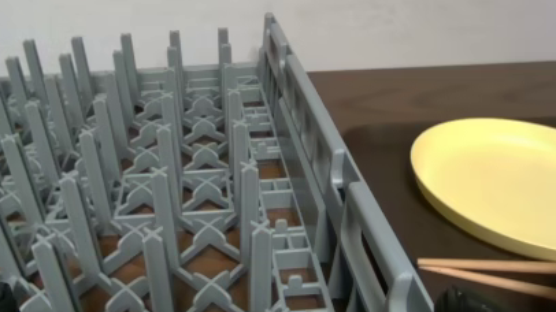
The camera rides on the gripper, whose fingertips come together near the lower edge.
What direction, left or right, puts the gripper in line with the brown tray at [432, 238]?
Right

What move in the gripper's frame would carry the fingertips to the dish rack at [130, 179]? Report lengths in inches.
Left 3.1 inches / down 4.7 inches / forward 10.5 inches

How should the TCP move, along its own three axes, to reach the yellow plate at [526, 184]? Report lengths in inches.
Right 10.3 inches / down 4.7 inches / forward 10.2 inches

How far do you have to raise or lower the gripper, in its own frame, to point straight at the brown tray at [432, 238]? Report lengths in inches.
Down 5.1 inches

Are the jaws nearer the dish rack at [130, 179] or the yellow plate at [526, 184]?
The dish rack

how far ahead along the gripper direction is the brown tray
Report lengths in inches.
7.8 inches

